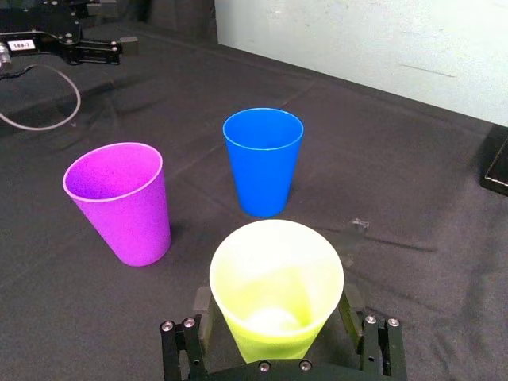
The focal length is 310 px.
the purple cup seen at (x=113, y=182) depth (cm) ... 24.3
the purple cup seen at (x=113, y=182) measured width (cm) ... 5.9
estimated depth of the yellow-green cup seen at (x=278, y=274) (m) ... 0.180
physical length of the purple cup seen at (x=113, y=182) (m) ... 0.090
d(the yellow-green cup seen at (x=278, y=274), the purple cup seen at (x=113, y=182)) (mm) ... 150
